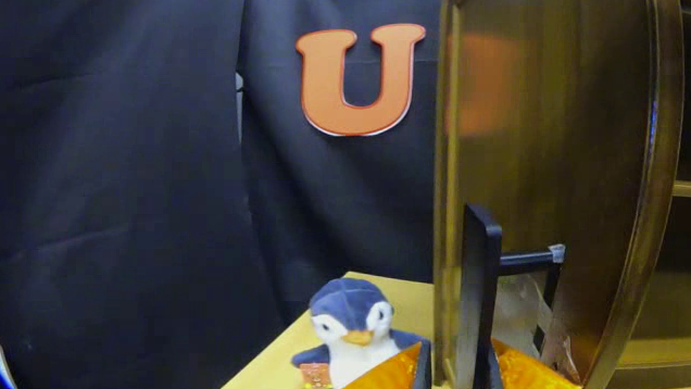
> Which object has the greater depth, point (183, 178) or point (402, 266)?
Point (402, 266).
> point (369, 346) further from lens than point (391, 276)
Nope.
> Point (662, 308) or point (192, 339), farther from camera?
Point (192, 339).
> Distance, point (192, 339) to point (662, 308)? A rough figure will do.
~40 inches.
